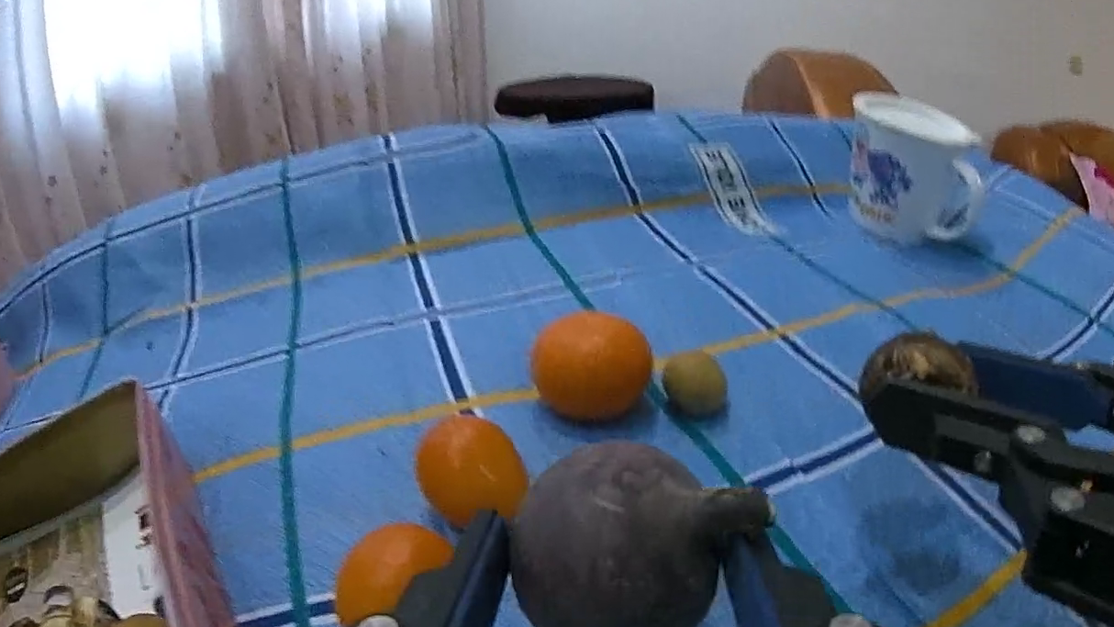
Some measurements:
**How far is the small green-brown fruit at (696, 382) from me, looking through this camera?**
~22.0 centimeters

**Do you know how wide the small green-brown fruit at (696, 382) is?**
~2.6 centimeters

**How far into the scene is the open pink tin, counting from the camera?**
~12.3 centimeters

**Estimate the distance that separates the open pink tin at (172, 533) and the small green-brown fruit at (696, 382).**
~19.4 centimeters

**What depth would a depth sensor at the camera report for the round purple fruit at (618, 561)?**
~10.1 centimeters

